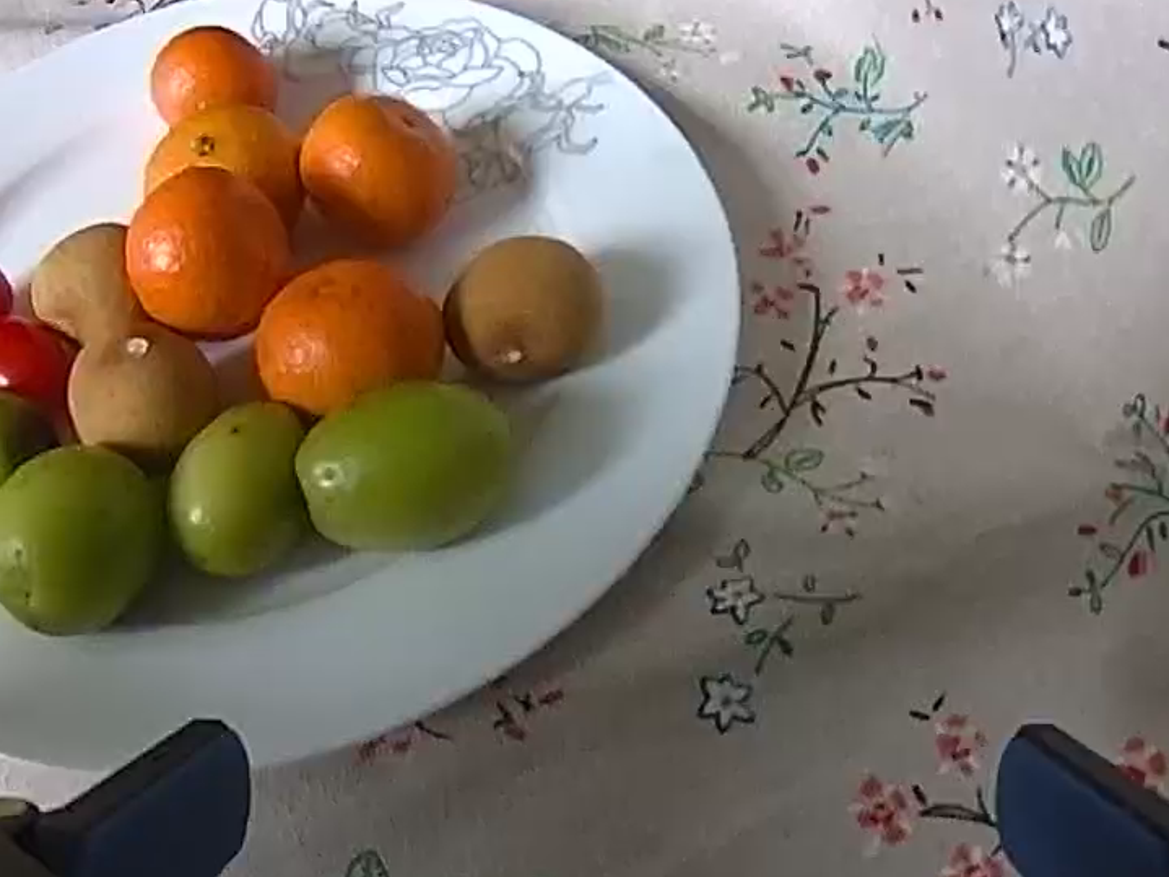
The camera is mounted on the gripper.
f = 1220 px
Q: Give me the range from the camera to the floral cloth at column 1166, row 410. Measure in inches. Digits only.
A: 8.3
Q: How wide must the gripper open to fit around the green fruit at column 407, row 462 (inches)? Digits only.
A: 1.4
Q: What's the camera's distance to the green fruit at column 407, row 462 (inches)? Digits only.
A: 7.5
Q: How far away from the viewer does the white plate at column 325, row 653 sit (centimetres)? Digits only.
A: 19.1
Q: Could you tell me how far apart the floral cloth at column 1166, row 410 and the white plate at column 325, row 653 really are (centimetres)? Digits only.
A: 15.7
